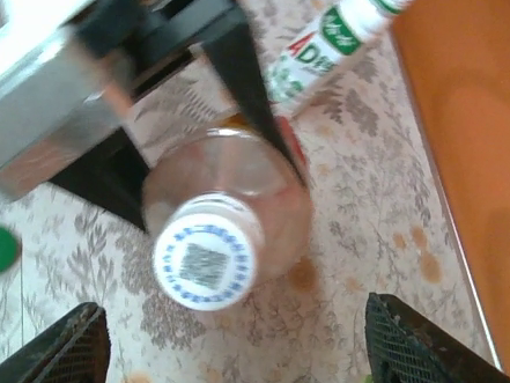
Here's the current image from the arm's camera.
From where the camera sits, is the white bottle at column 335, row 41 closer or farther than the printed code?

farther

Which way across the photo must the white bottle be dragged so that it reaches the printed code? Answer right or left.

left

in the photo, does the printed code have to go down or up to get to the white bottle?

up

